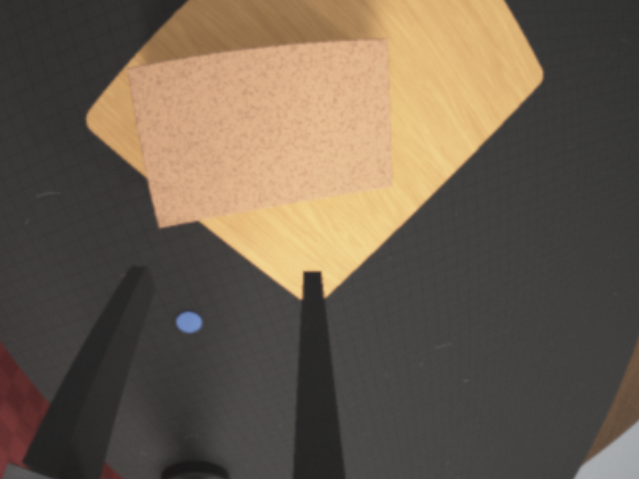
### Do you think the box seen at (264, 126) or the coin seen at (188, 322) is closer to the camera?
The box

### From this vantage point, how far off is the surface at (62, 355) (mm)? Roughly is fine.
319 mm

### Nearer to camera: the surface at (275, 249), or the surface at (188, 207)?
The surface at (188, 207)

